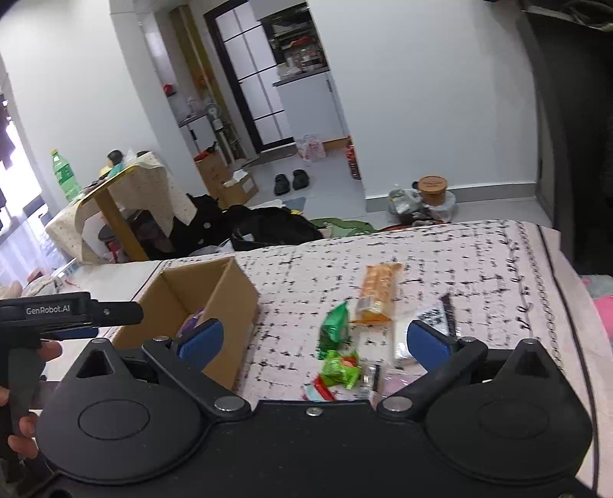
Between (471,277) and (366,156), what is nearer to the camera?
(471,277)

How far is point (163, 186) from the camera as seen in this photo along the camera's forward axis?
3.481 ft

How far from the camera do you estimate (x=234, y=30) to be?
2.324 m

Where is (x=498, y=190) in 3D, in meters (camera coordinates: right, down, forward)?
(0.888, -0.297, 1.158)

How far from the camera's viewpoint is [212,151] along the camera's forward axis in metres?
1.914

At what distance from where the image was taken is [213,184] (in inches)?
77.65

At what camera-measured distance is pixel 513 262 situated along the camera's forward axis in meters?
0.292

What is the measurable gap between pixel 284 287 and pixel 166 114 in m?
1.717

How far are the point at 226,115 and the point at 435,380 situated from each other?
3391 millimetres

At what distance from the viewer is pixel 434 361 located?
9.6 cm

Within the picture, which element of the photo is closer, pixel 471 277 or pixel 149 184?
pixel 471 277

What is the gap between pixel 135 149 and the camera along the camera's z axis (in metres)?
1.500

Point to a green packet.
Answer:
[340,369]

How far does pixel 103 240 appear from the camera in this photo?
139.2cm

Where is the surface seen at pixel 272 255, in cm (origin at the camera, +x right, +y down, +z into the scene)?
(-7.8, 0.6, 51.7)

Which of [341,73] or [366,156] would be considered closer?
[341,73]

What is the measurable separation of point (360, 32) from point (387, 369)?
122.6cm

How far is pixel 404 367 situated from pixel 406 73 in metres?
1.169
